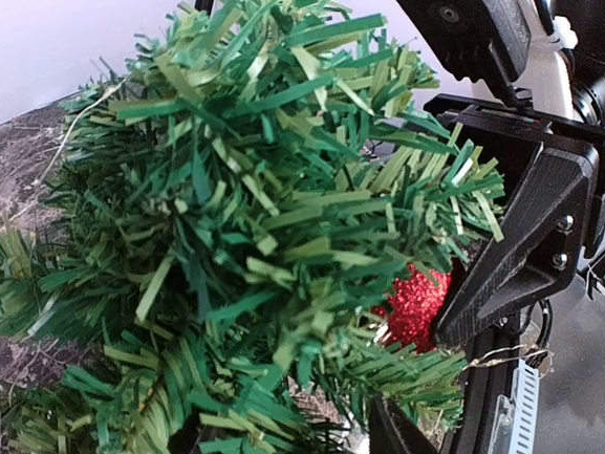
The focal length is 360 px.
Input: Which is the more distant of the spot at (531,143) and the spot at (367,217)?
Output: It's the spot at (531,143).
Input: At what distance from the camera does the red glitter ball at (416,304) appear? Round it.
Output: 4 inches or so.
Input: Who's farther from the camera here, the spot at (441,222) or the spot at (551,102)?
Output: The spot at (551,102) is the farther one.
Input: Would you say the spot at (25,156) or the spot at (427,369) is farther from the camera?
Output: The spot at (25,156) is further.
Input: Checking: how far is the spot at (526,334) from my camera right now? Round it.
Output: Maybe 17 inches.
